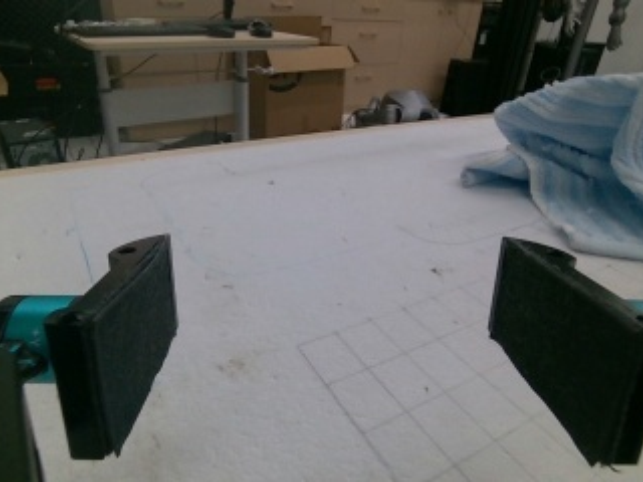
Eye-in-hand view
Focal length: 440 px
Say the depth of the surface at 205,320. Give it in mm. Roughly 198 millimeters.
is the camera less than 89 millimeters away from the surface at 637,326 yes
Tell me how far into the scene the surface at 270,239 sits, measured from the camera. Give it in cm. 26.7 centimeters.
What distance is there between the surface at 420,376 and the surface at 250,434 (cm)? approx 7.2 centimeters
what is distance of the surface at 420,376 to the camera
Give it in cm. 17.9 centimeters or so.
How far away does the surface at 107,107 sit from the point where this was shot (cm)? The camera is 166.3 centimeters from the surface at 107,107.
